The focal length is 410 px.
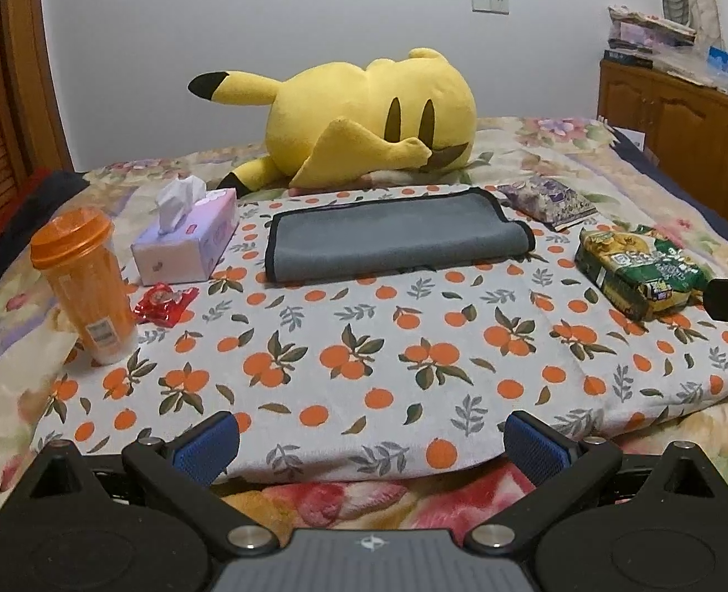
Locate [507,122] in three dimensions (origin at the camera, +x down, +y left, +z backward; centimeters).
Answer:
(-47.2, -38.0, -99.6)

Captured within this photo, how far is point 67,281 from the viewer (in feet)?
0.907

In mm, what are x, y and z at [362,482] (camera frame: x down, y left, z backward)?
(119, 1, -245)

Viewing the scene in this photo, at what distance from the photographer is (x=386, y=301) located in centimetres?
39.1

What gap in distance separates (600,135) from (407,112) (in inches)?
25.10

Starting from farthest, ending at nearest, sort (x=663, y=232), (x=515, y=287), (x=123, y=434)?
(x=663, y=232) > (x=515, y=287) > (x=123, y=434)

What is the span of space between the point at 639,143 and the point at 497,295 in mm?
1583

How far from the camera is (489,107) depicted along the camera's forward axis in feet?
5.479

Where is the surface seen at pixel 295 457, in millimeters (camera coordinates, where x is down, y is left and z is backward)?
(103, 44, -248)

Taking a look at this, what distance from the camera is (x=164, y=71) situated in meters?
1.422

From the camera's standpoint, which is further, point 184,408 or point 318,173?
point 318,173

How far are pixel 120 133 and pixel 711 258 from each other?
208.3 cm

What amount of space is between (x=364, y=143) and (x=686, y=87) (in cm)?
137.8

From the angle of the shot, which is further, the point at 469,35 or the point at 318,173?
the point at 469,35

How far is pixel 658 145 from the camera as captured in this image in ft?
4.243

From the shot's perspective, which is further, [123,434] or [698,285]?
[698,285]

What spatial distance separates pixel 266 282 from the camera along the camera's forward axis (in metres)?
0.433

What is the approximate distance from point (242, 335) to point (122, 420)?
13.2cm

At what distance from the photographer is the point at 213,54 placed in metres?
1.421

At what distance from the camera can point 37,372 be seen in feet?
1.136

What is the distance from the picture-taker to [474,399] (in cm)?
28.5

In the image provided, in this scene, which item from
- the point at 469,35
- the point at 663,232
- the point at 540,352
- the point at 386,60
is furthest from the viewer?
the point at 469,35

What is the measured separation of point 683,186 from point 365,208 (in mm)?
1421
